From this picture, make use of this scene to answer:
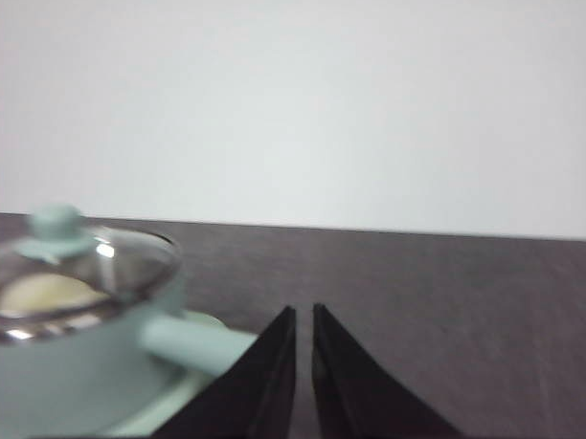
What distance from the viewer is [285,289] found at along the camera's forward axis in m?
0.566

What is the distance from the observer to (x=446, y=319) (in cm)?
49.2

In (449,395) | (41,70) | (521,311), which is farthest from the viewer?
(41,70)

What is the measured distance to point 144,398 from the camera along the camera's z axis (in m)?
0.294

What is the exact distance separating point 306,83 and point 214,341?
528 mm

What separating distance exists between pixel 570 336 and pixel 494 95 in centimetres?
36.7

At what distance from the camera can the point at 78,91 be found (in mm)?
781

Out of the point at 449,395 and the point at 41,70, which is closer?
the point at 449,395

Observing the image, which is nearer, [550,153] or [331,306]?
[331,306]

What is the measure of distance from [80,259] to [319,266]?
365 millimetres

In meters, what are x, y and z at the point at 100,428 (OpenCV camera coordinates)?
(-0.121, 0.132, 0.277)

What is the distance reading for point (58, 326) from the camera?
24.7 centimetres

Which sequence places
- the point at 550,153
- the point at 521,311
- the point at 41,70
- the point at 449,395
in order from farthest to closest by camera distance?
the point at 41,70 > the point at 550,153 > the point at 521,311 > the point at 449,395

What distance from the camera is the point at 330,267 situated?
0.623 meters

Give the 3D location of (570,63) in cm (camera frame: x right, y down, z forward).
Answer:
(40.0, -22.5, 61.4)

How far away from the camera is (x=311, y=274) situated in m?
0.605

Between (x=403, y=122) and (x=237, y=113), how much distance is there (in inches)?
10.91

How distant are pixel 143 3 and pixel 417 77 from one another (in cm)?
45.7

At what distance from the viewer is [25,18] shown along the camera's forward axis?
750 mm

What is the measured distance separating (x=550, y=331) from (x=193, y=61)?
2.108 feet

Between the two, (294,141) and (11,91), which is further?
(11,91)

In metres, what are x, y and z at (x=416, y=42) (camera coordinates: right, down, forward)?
(0.187, -0.268, 0.649)

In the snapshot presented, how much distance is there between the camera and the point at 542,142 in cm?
65.2
